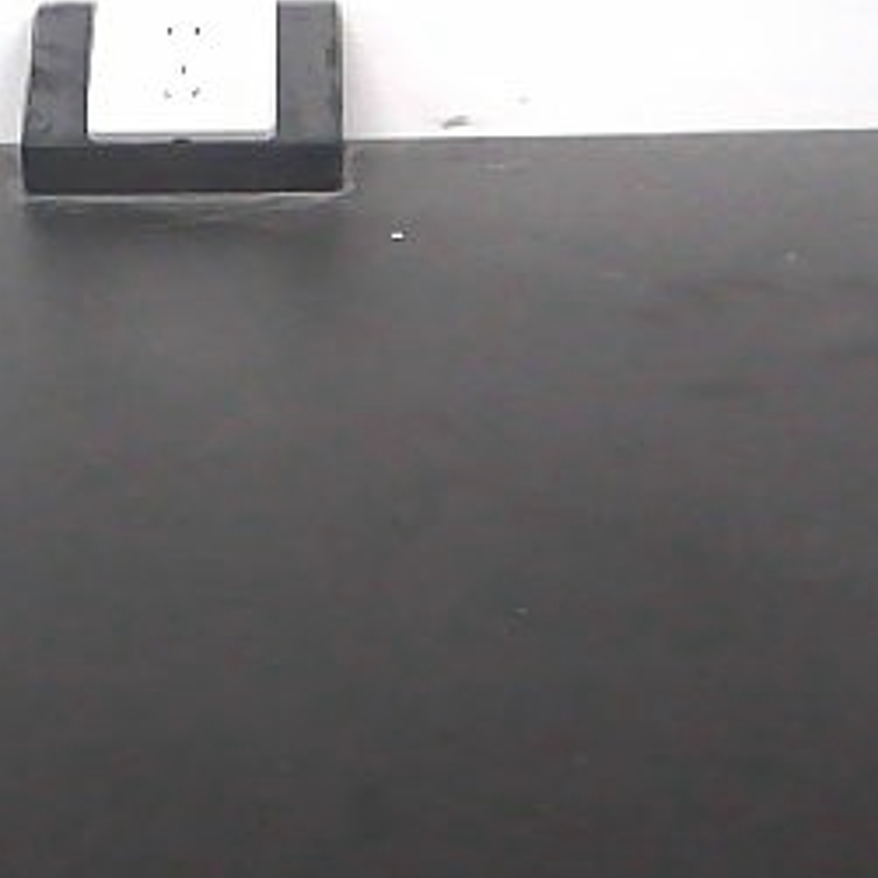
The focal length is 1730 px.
To fit around the wall socket at [176, 68], the fingers should spread 9 cm.
From where the picture was taken, the wall socket at [176, 68] is about 80 cm away.
